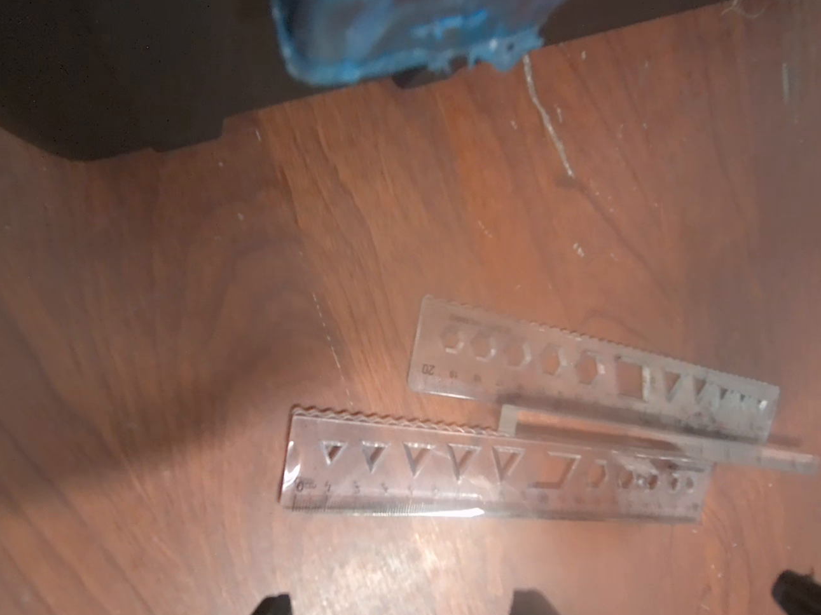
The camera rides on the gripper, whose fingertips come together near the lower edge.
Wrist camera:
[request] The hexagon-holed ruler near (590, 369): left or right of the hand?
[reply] right
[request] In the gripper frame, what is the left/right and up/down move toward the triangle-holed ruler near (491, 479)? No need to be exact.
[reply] right by 3 cm; down by 3 cm
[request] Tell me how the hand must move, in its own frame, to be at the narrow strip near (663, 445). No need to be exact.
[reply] right by 12 cm; down by 4 cm; forward by 10 cm
